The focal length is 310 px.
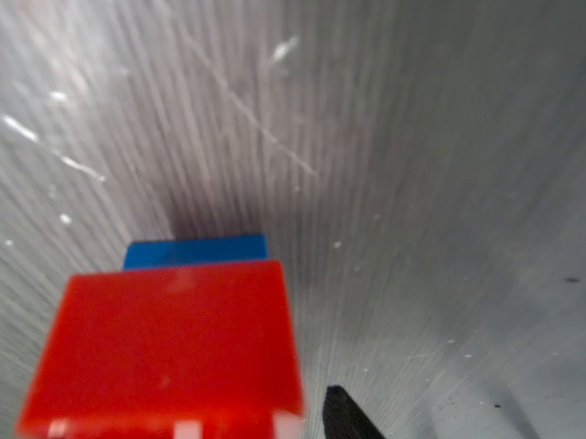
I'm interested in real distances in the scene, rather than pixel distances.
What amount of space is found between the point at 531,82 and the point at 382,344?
9.1 cm

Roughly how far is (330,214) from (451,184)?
2.4 cm

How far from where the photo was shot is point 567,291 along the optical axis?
10.7cm

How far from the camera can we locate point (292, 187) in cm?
6.1

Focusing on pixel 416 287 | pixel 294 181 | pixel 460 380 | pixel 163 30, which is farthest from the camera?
pixel 460 380

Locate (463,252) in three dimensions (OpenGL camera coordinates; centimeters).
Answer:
(4.2, -0.8, -8.5)

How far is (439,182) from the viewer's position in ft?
0.219

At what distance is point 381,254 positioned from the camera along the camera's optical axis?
81 millimetres

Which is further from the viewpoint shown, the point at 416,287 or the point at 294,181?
the point at 416,287

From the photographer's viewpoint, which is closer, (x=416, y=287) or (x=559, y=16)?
(x=559, y=16)

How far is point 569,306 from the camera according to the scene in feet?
0.378

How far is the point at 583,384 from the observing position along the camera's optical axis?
0.189 meters

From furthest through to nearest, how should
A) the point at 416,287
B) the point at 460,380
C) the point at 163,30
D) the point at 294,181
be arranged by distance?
the point at 460,380 > the point at 416,287 > the point at 294,181 > the point at 163,30

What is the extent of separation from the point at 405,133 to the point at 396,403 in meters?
0.166

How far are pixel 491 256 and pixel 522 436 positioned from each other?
29.8cm

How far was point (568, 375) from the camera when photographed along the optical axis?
0.567 ft

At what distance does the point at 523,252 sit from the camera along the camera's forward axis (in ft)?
0.291

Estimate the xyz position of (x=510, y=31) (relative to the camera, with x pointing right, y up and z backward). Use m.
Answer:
(0.030, 0.025, -0.049)

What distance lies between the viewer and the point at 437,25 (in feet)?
0.152

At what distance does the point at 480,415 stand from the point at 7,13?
28.0cm

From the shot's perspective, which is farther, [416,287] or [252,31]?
[416,287]

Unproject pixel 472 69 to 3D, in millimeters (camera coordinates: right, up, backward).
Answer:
(27, 21, -52)
